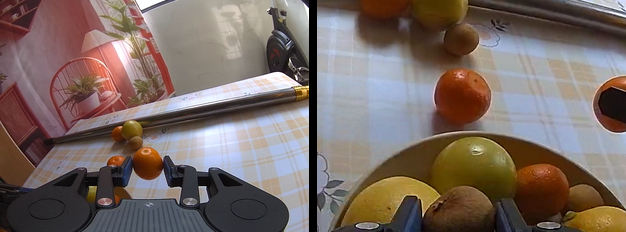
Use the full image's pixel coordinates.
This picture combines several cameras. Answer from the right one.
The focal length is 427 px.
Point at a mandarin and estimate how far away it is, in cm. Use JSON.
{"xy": [463, 96], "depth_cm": 27.9}
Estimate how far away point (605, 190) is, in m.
0.262
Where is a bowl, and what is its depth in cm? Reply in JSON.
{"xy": [402, 155], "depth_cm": 23.1}
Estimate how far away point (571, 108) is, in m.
0.348
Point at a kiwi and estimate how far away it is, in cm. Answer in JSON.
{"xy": [458, 221], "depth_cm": 13.6}
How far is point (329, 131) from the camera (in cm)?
25.9
